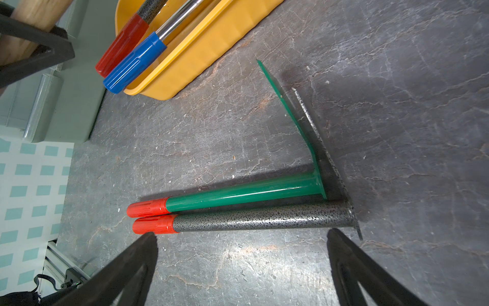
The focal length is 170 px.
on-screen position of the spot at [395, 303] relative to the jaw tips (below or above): below
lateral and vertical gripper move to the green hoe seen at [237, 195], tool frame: left 5 mm, down 52 mm
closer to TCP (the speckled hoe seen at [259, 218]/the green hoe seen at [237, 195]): speckled hoe
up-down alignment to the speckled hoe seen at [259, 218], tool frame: down 57 mm
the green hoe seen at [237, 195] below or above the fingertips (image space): above
